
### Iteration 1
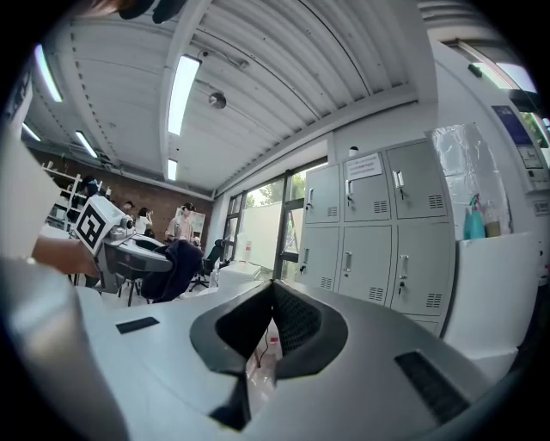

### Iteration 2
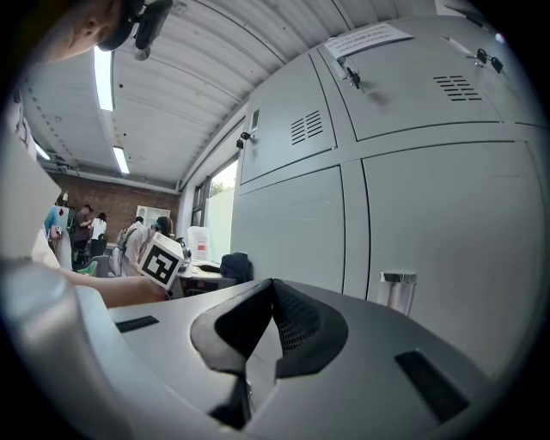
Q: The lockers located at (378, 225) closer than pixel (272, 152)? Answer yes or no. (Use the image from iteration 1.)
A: yes
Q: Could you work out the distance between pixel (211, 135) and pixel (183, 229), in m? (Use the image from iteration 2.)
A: 2.56
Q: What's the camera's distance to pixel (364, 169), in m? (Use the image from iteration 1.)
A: 0.69
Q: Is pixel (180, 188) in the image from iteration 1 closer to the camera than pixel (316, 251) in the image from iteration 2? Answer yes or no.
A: no
